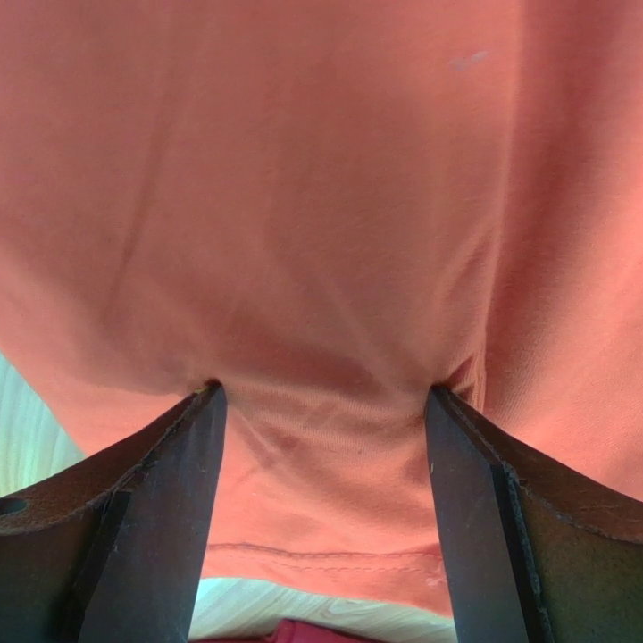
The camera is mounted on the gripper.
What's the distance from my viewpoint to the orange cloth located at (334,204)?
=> 111 mm
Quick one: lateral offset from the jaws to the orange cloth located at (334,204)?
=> right by 2 mm
